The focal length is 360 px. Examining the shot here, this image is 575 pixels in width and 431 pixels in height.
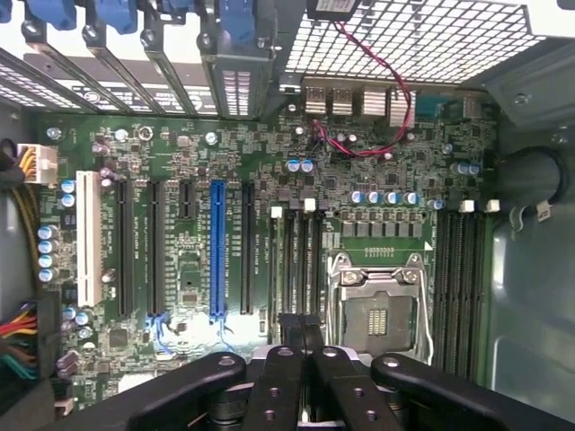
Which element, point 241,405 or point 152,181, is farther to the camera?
point 152,181

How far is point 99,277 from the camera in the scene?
0.23m

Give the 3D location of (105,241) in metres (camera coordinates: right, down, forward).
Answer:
(-0.121, 0.014, 0.235)

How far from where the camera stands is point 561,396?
21.3 cm

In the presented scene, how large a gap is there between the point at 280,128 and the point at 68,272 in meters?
0.17

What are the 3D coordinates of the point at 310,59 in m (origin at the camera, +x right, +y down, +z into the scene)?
(0.013, -0.085, 0.188)

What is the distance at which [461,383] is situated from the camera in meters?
0.09

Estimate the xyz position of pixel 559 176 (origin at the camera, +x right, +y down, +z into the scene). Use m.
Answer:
(0.165, -0.026, 0.212)

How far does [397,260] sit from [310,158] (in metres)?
0.10

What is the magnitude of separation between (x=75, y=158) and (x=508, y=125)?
0.990ft

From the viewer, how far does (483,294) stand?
0.882 ft

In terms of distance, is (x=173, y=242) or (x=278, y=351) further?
(x=173, y=242)

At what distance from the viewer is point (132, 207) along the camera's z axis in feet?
0.77

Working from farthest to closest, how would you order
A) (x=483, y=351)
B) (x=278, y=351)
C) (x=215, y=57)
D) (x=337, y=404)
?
(x=483, y=351) > (x=215, y=57) > (x=278, y=351) > (x=337, y=404)

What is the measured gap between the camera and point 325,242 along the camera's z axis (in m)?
0.25

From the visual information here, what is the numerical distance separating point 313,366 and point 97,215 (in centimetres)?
18.4

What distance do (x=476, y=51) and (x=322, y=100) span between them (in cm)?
9.2

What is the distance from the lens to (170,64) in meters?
0.14

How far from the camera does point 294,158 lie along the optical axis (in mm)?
247

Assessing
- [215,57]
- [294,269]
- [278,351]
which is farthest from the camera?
[294,269]

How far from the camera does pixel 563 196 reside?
8.33 inches

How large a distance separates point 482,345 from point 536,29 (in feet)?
0.76

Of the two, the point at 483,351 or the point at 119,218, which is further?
the point at 483,351
